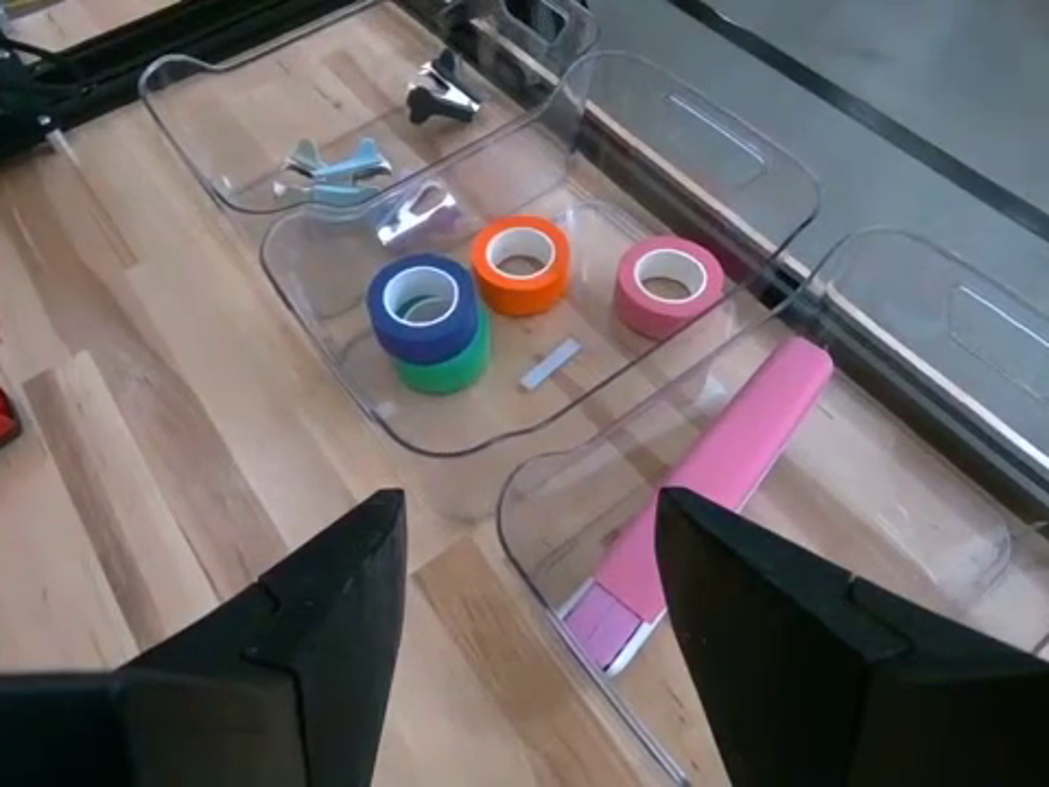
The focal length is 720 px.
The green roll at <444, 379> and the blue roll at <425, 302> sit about 5 cm from each other.
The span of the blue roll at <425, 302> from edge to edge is 6 cm.
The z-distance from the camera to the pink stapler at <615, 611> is 30 cm.
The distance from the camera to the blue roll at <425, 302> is 41 cm.
